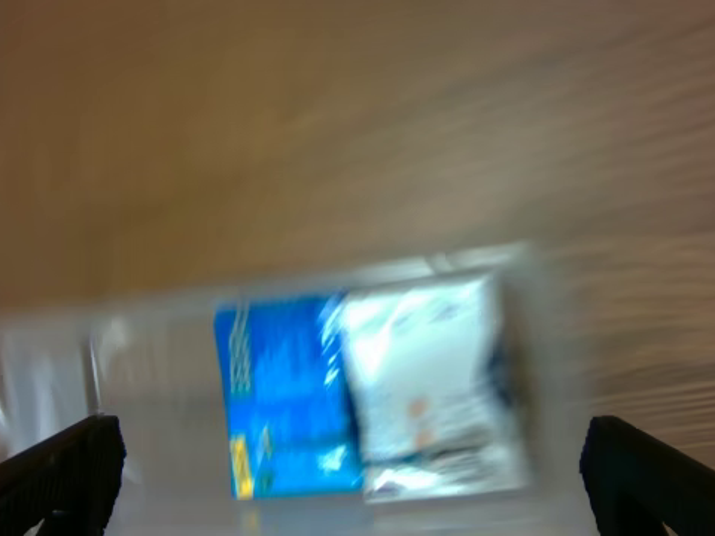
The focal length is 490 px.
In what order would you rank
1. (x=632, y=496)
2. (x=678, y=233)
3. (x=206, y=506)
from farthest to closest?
(x=206, y=506), (x=678, y=233), (x=632, y=496)

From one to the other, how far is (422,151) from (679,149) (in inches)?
5.59

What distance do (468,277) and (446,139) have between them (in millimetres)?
85

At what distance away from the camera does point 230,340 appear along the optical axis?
0.286 meters

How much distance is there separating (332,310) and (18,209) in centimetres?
27.0

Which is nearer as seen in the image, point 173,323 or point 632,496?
point 632,496

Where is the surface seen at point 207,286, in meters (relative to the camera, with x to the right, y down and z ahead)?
(-0.102, 0.013, 0.328)

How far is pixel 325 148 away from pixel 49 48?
23.3 centimetres

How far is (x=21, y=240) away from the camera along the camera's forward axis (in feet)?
1.181

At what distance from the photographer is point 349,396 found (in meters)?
0.268

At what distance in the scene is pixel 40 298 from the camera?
35.6cm

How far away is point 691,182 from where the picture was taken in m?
0.268

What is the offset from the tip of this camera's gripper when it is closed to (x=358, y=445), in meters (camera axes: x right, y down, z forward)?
(0.003, 0.064, 0.172)

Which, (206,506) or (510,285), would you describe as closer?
(510,285)

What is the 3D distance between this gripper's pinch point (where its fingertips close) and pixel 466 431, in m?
0.171

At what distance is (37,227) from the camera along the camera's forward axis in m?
0.357

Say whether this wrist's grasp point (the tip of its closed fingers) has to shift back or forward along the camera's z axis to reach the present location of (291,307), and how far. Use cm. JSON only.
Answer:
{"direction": "forward", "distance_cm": 18.3}

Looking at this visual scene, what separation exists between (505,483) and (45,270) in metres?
0.345

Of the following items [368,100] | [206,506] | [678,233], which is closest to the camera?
[678,233]

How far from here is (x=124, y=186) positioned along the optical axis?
342 millimetres

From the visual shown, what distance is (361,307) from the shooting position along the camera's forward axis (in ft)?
0.850

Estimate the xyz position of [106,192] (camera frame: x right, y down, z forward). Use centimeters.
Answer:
(-18.2, -5.5, 34.5)

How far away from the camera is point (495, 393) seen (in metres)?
0.246

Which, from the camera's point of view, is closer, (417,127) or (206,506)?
(417,127)

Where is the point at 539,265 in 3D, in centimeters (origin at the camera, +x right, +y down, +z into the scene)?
(10.7, -0.1, 28.5)

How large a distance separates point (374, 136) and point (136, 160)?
0.565ft

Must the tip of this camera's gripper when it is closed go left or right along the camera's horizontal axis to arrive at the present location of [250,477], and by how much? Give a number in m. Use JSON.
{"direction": "left", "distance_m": 0.060}
